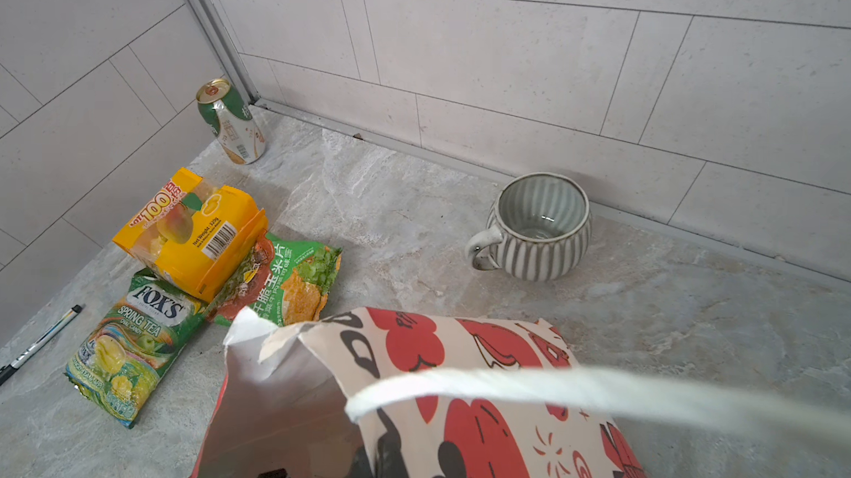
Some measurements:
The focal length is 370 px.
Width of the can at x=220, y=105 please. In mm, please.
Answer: about 60 millimeters
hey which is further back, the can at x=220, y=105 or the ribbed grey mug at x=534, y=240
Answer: the can
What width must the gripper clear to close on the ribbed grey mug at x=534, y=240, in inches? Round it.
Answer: about 4 inches
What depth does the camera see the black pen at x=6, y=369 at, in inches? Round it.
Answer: about 20 inches
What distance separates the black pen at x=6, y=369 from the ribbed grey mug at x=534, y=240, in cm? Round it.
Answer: about 68 centimeters
